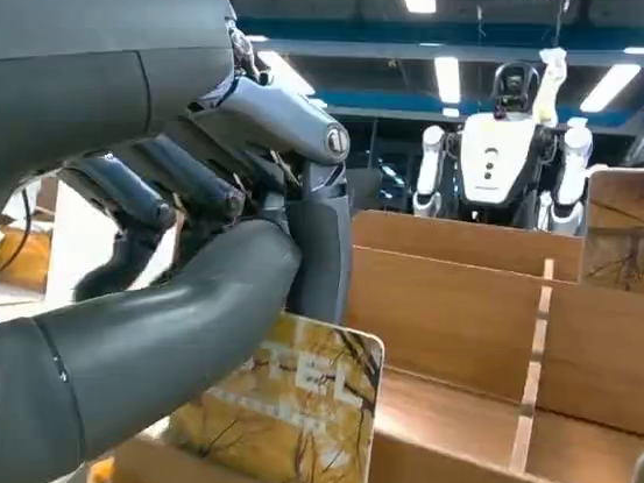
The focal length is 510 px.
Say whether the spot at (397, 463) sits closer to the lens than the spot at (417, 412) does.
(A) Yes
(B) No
(A)
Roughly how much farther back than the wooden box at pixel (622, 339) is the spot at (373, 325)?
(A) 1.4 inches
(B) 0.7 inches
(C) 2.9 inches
(A)
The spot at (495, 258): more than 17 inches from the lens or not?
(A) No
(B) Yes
(A)
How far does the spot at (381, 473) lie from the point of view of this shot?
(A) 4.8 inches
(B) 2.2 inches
(A)
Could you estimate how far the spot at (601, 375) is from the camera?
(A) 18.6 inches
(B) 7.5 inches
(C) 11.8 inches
(B)
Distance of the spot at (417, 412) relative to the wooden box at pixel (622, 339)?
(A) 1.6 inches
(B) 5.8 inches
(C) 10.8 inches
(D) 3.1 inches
(D)
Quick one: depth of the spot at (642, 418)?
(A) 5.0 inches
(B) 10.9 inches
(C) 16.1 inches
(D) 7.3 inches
(D)
